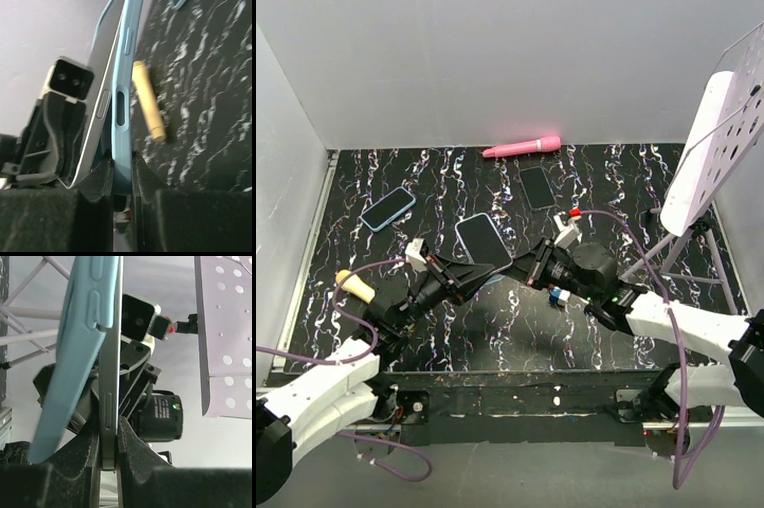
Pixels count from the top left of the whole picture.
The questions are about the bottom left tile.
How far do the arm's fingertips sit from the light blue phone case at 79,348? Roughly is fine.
6 cm from the fingertips.
